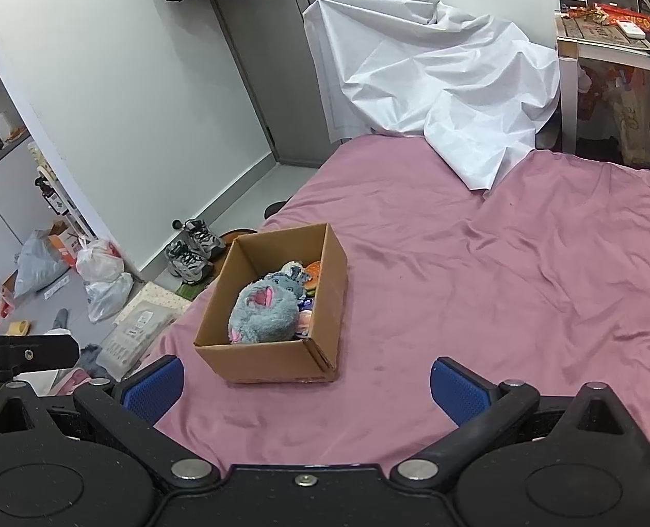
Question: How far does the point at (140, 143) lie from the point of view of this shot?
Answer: That's 51.6 inches.

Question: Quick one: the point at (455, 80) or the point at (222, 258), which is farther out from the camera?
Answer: The point at (222, 258), I'd say.

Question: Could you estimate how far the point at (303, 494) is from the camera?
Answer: That's 2.0 inches.

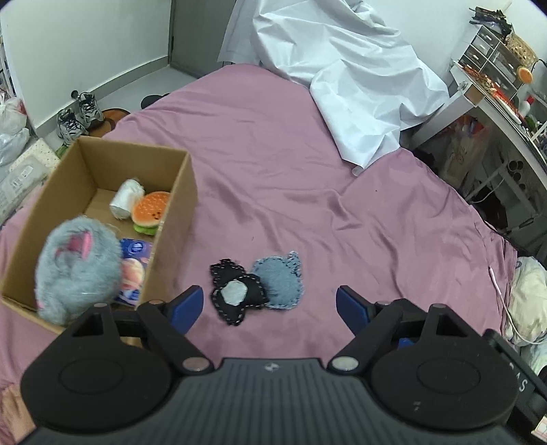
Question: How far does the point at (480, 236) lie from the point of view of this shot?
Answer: That's 16.3 inches.

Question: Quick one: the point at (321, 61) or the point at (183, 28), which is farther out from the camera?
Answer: The point at (183, 28), I'd say.

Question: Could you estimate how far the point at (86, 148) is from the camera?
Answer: That's 8.7 inches.

